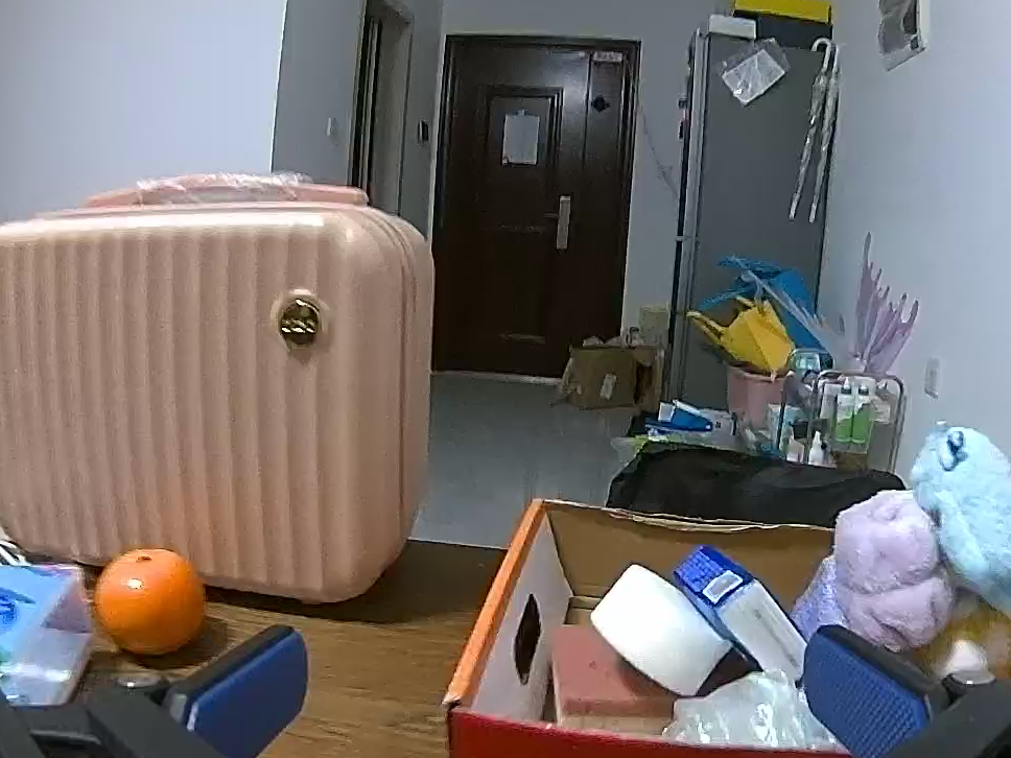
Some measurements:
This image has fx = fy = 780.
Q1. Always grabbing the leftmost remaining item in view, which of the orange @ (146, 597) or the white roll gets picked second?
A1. The white roll

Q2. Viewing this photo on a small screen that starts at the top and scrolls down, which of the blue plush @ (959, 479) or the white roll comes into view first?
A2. The blue plush

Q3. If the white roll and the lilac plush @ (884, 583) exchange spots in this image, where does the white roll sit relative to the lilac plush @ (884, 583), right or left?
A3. Right

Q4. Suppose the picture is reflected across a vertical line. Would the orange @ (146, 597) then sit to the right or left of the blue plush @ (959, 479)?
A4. Right

